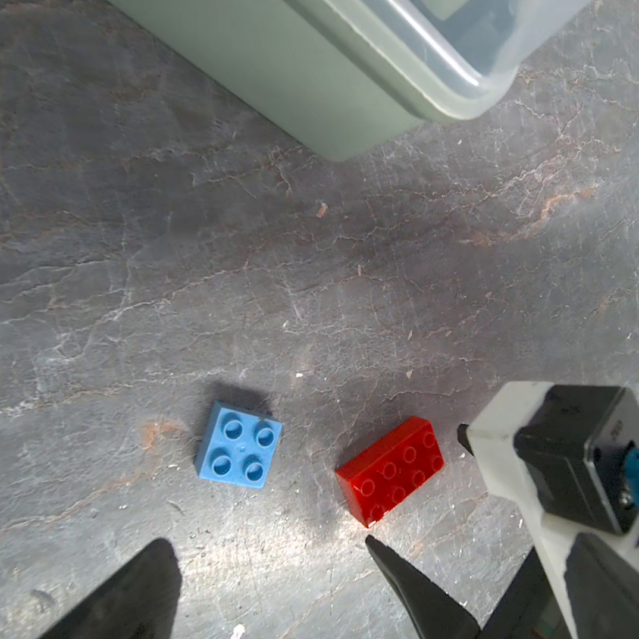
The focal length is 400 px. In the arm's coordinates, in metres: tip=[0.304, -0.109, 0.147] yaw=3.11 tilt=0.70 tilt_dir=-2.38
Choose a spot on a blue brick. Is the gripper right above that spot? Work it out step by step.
Blue brick: pixel (238, 446)
Spot straight below the gripper: (247, 452)
Offset right in the image ≈ -0.003 m
Offset up in the image ≈ 0.003 m
Image right, in the arm's axes = (cos(yaw), sin(yaw)) = (cos(3.11), sin(3.11)) = (-1.000, 0.032)
Image up, in the arm's axes = (-sin(yaw), cos(yaw)) = (-0.032, -1.000)
Move = offset right × image right + offset up × image up = -0.003 × (-1.000, 0.032) + 0.003 × (-0.032, -1.000) = (0.003, -0.003) m
Goal = tip + move = (0.304, -0.109) + (0.003, -0.003) = (0.307, -0.112) m
Distance to move = √(0.003² + (-0.003)²) = 0.004 m
Lined up (within 0.02 m)? 0.004 < 0.02, so yes
